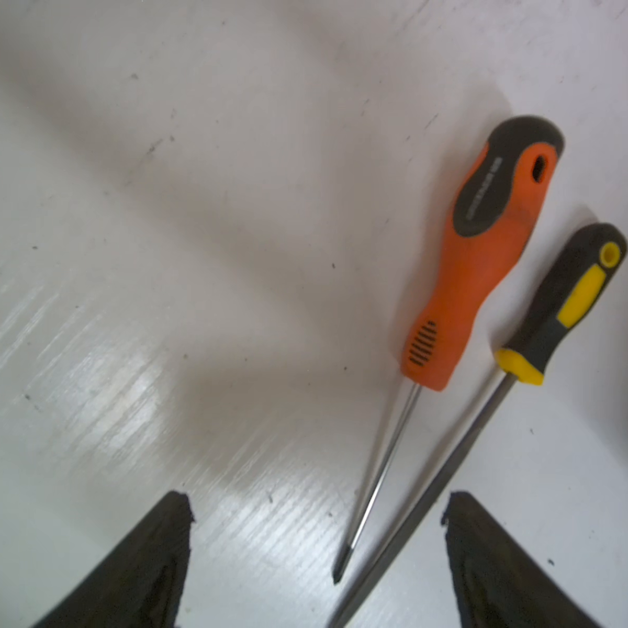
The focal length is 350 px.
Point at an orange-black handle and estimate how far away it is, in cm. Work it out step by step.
Location: (500, 194)
Edge pixels: (444, 235), (513, 265)
Apparent size = √((513 − 444)² + (265 − 235)²) = 75 px
True size ≈ 2.2 cm
Distance from the camera = focal length × true size / apparent size = 350 × 2.2 / 75 = 10.3 cm
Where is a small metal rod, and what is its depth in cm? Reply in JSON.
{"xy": [416, 389], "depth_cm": 12.5}
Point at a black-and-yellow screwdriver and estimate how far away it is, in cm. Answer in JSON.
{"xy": [587, 262], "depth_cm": 12.1}
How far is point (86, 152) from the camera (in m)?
0.10
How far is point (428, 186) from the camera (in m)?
0.12
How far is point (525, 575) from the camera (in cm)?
6.5
